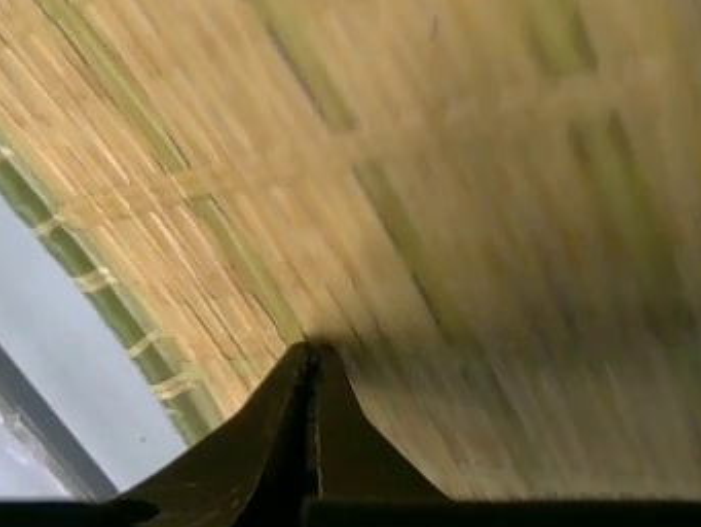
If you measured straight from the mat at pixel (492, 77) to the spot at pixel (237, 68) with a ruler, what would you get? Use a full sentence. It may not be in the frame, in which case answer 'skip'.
The distance of the mat at pixel (492, 77) from the spot at pixel (237, 68) is about 0.038 m.
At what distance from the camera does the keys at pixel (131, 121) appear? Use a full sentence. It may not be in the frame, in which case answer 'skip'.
skip
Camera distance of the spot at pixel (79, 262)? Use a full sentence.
The camera's distance to the spot at pixel (79, 262) comes out to 0.165 m.
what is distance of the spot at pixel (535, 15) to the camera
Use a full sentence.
Measured from the camera, the spot at pixel (535, 15) is 0.091 m away.
